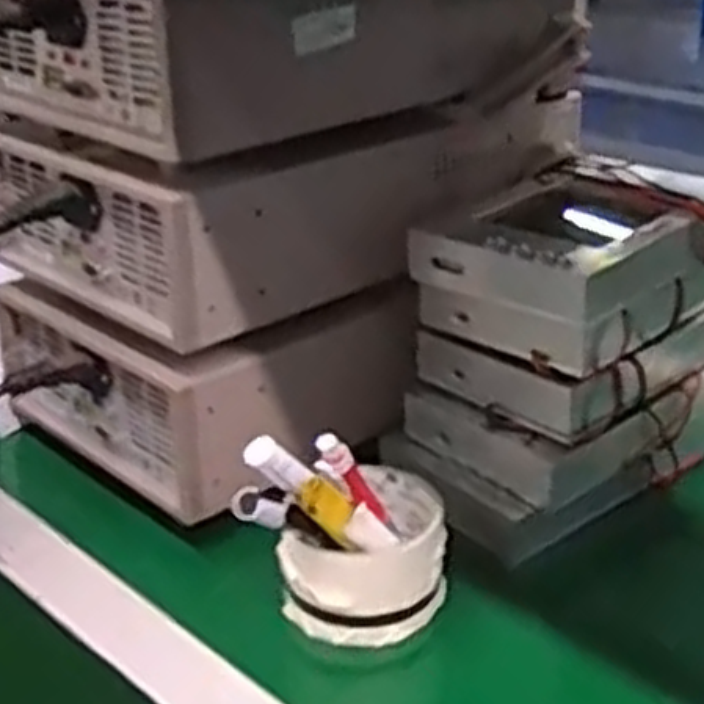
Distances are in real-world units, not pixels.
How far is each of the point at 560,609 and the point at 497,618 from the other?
0.186ft

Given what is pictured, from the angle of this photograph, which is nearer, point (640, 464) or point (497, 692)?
point (497, 692)

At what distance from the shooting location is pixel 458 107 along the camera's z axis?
714 mm

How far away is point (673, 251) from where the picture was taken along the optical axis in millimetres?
647

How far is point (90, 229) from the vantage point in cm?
66.3

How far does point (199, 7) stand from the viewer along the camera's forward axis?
0.56 metres

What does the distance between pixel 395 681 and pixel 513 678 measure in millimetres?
62

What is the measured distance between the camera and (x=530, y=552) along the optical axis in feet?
2.16

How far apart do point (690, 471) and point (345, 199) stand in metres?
0.29

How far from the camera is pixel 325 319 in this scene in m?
0.68

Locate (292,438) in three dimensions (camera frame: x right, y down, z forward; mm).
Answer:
(-36, 52, 707)

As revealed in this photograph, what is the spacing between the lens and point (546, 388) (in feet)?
2.12

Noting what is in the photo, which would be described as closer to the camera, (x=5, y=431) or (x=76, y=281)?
(x=76, y=281)

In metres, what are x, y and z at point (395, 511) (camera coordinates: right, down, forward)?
(0.025, 0.089, 0.650)

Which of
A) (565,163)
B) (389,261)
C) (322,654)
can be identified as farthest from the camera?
(565,163)

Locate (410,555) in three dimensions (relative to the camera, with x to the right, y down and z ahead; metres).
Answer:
(0.030, 0.104, 0.597)

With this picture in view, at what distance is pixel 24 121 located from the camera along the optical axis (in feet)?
2.30

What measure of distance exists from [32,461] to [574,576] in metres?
0.37

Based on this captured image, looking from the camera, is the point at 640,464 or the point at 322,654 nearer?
the point at 322,654

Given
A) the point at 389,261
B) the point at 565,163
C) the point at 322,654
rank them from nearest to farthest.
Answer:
the point at 322,654 < the point at 389,261 < the point at 565,163

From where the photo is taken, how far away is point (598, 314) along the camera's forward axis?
1.993 ft

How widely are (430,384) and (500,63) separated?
0.22 m

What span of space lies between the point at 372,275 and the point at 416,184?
6.0 centimetres
